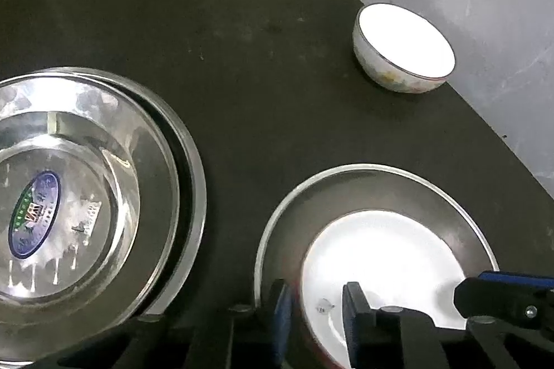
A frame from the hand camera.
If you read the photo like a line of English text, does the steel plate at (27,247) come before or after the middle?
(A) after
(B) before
B

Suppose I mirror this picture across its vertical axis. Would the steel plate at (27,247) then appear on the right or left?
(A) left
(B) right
B

